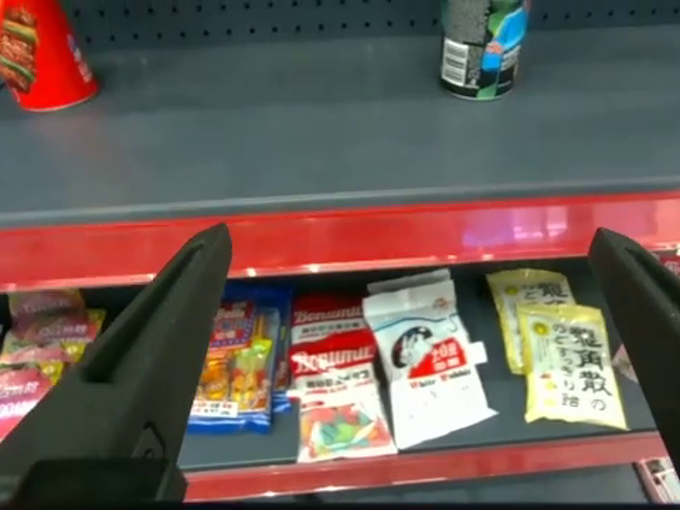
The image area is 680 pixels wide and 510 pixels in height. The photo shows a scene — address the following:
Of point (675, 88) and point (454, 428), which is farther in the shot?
point (454, 428)

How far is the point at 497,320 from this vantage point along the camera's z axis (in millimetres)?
718

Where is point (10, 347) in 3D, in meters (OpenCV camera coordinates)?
(-0.490, 0.139, 0.732)

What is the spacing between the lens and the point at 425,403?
2.003ft

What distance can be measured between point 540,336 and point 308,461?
371 millimetres

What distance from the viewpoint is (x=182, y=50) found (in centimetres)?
51.7

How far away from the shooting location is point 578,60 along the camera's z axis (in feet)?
1.432

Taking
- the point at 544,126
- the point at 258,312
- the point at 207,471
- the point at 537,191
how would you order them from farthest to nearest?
the point at 258,312 > the point at 207,471 > the point at 544,126 > the point at 537,191

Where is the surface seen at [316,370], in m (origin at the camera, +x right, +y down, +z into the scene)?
(-0.032, 0.159, 0.642)

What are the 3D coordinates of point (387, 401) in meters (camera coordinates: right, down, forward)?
(0.065, 0.202, 0.633)

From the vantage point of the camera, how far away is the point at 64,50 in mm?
409

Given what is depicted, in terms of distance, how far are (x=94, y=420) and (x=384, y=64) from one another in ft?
1.460

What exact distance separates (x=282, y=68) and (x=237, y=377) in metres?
0.408

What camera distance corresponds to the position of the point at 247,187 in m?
0.319

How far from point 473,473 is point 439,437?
70mm

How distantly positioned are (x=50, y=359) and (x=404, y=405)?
51.2cm

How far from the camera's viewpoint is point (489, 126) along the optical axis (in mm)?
355

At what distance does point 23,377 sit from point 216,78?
519 millimetres

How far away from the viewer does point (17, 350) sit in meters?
0.721

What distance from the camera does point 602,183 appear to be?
0.292m

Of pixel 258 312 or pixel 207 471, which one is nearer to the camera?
pixel 207 471

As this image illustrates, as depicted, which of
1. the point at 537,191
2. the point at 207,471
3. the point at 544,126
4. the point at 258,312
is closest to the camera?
the point at 537,191

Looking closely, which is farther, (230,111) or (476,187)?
(230,111)
